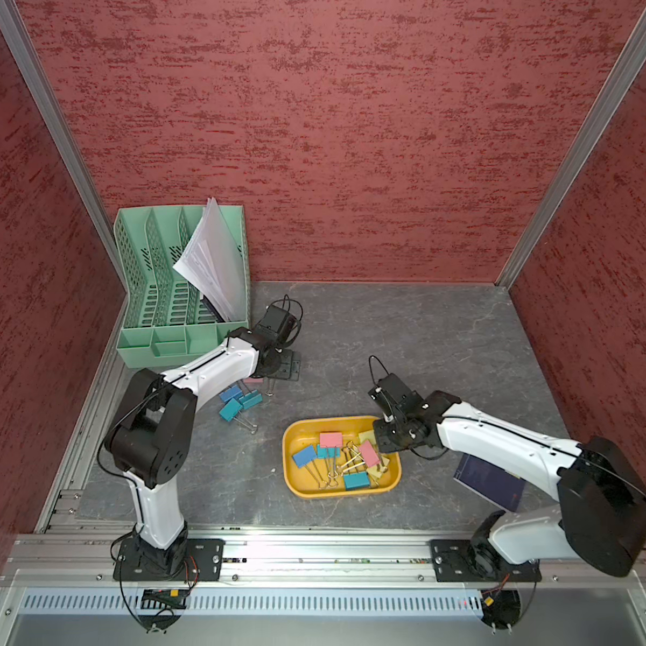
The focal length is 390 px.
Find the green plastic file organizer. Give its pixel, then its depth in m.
(166, 312), 1.134 m
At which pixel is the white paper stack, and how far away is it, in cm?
(213, 255), 95.0 cm
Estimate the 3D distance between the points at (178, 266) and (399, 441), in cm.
60.7
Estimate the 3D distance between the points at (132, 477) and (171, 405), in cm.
12.9
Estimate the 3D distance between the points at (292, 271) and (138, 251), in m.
0.46
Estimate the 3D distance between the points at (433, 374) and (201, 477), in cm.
63.1
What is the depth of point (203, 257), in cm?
92.8
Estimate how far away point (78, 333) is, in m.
1.00
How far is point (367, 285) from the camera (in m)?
1.23
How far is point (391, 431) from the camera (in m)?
0.75
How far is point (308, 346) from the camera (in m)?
1.09
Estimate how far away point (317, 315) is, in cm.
115.8
